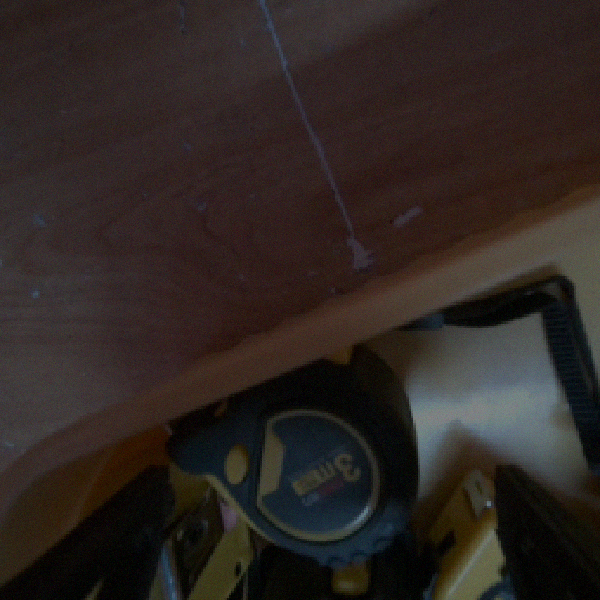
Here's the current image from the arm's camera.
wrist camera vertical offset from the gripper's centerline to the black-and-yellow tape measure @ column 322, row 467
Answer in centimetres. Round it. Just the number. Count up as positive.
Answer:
1
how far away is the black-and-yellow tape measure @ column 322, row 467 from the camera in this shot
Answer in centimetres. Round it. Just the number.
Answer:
9
